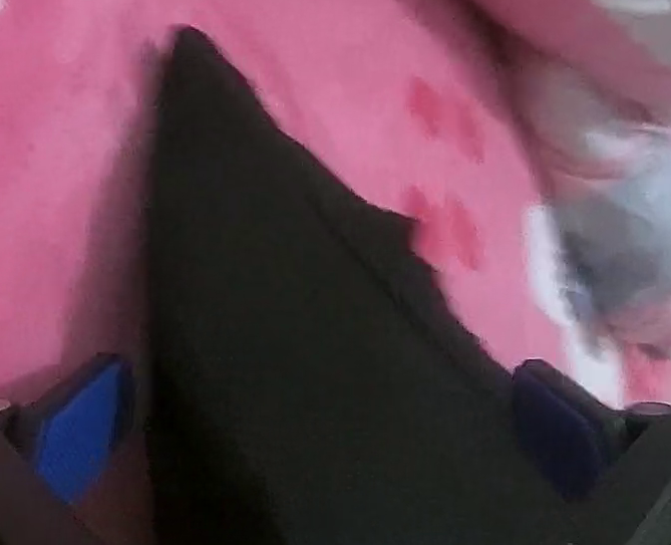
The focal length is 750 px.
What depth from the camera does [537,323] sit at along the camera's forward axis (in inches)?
19.90

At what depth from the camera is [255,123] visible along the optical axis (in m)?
0.213

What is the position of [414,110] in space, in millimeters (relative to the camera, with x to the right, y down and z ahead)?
(44, -89, 407)

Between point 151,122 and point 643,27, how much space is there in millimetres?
383

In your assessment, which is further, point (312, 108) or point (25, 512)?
point (312, 108)

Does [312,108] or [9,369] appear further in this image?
[312,108]

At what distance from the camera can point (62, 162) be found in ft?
0.555

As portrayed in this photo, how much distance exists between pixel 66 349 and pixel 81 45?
82 millimetres

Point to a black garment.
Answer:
(280, 317)

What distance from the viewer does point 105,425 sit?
0.122 metres

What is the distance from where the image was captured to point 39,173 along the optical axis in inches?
6.35

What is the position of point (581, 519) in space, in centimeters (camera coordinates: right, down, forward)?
(2.6, 2.7, 7.5)

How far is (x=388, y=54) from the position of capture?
1.301ft

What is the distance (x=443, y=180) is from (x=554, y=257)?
0.201 metres

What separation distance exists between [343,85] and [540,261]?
27.0 centimetres

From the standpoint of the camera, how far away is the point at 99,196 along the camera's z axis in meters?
0.177

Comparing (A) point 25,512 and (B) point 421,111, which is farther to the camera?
(B) point 421,111

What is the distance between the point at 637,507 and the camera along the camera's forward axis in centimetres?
7.5
